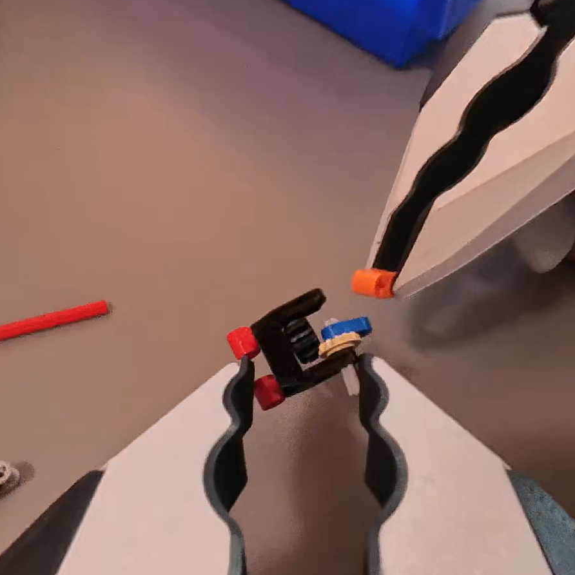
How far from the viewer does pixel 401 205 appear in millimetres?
166

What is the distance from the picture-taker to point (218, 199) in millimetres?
254

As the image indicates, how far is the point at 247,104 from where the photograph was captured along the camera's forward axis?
295 mm

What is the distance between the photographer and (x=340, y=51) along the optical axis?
0.330 meters

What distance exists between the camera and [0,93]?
0.281m

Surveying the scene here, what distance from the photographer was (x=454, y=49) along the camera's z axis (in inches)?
8.03

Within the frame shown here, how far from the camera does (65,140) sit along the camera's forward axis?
267 mm

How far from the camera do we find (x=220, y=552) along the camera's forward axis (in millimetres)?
70

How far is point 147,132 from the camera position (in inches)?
10.85
